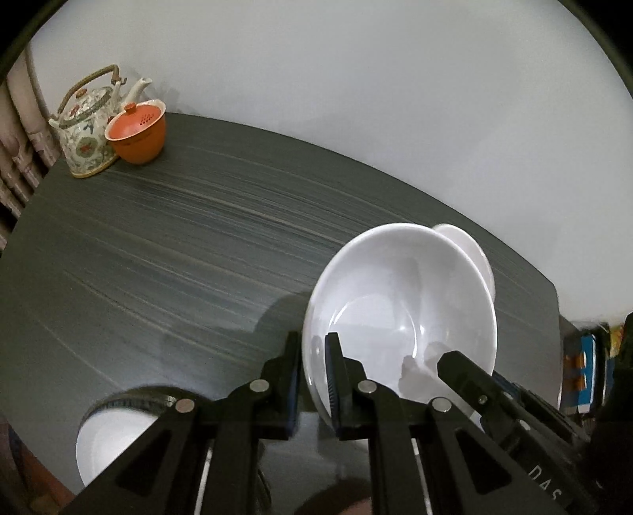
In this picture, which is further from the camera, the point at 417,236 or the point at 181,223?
the point at 181,223

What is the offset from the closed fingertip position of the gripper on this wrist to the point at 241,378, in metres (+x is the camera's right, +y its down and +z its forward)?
(-0.056, 0.049, 0.044)

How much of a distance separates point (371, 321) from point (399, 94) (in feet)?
0.823

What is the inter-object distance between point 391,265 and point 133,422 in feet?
0.688

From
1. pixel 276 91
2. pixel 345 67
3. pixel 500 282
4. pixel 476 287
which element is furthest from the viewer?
pixel 500 282

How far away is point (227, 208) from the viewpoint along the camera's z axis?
0.226 meters

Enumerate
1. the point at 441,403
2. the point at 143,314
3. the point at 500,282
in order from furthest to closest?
the point at 500,282, the point at 143,314, the point at 441,403

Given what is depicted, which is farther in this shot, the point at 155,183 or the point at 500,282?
the point at 500,282

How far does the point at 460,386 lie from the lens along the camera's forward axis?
0.084 meters

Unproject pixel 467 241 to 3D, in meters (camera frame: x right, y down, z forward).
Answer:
(0.159, -0.033, 0.214)

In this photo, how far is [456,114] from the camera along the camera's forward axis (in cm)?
20.5

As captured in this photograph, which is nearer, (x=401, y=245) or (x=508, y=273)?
(x=401, y=245)

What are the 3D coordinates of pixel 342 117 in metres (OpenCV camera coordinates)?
(0.036, -0.192, 0.257)

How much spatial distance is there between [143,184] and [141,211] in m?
0.040

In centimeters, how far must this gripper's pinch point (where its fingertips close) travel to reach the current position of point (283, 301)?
8.1

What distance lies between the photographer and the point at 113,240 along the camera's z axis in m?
0.183

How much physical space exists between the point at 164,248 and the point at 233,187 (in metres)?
0.095

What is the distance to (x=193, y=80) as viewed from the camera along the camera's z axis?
227 millimetres

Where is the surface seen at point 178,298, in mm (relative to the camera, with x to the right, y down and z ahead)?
(-114, 22, 184)

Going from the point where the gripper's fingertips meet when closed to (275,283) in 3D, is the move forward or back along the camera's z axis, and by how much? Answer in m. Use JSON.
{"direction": "forward", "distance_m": 0.080}

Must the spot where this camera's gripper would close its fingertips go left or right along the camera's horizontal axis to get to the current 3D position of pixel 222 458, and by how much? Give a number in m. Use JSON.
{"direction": "left", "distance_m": 0.021}

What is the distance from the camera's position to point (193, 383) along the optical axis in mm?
162

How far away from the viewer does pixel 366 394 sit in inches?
2.68

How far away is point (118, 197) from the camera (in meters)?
0.199

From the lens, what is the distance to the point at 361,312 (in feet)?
0.453

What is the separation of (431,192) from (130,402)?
16.84 inches

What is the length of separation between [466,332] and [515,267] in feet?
1.187
